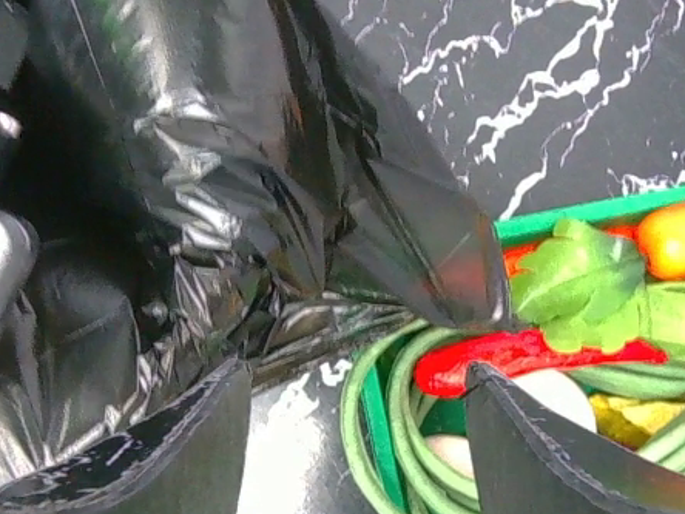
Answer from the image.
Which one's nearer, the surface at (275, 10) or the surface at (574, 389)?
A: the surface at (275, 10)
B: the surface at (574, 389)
A: the surface at (275, 10)
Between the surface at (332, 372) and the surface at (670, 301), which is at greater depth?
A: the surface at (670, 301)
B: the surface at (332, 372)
B: the surface at (332, 372)
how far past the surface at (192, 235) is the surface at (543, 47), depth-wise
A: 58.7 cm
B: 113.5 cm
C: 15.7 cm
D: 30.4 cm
D: 30.4 cm
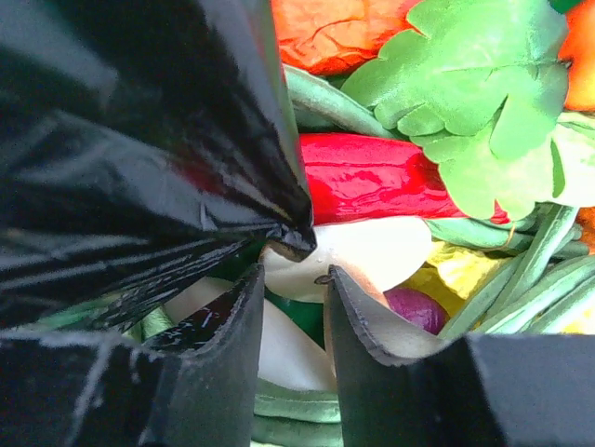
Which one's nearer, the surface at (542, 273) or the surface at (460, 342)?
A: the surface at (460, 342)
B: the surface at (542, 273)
A: the surface at (460, 342)
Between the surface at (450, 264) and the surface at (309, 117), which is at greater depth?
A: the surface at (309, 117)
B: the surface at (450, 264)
B: the surface at (450, 264)
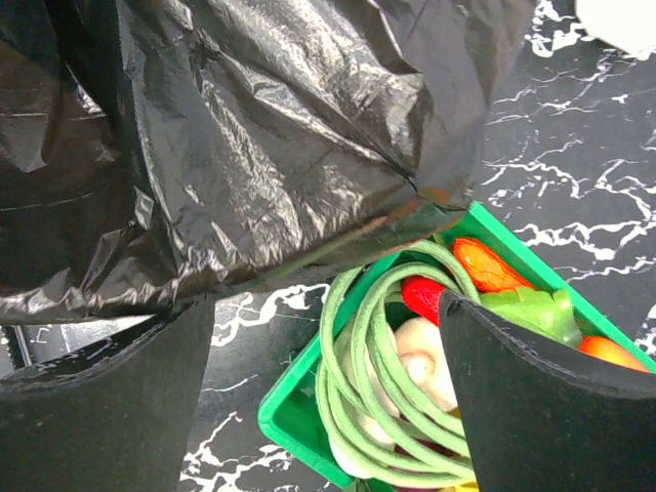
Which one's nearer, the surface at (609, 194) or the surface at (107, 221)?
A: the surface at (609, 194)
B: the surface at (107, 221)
B: the surface at (107, 221)
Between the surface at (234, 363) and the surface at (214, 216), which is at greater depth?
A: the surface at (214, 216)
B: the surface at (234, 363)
B: the surface at (234, 363)
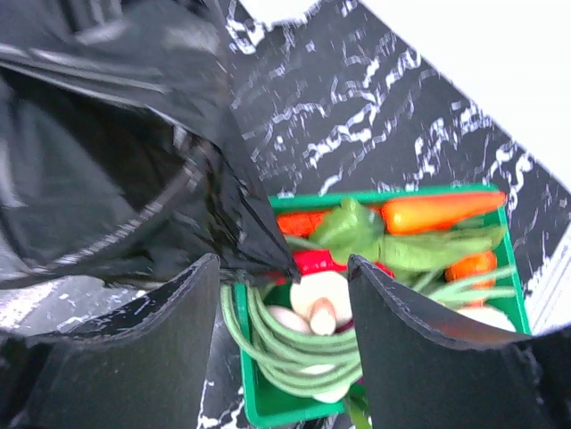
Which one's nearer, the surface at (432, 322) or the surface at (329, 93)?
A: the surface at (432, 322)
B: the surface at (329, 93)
A: the surface at (432, 322)
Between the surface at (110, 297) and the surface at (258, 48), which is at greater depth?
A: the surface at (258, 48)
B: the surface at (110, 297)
A: the surface at (258, 48)
